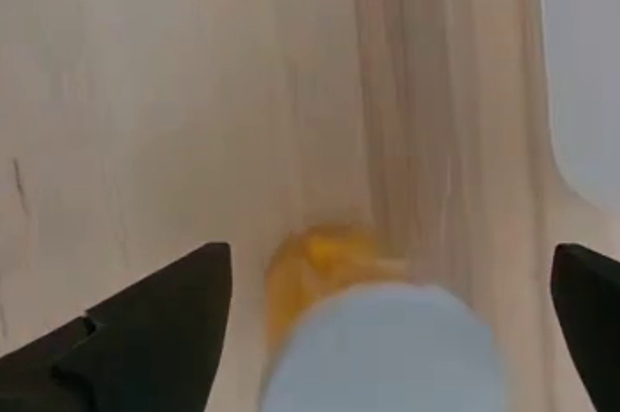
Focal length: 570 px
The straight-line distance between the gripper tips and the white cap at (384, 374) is 3 cm.
